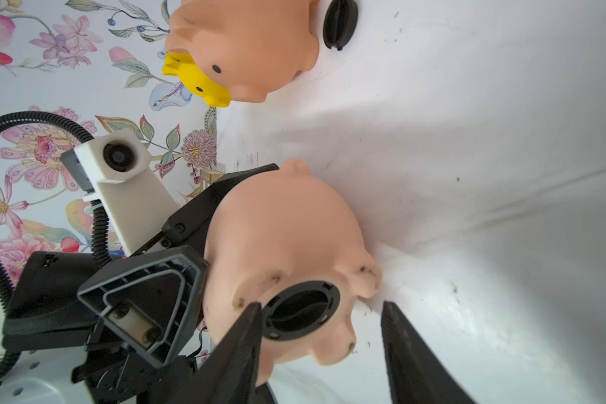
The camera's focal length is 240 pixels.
Q1. how far r the fingers from the pink piggy bank located at (288, 257)
Give it in inches.
A1. Approximately 1.0 inches.

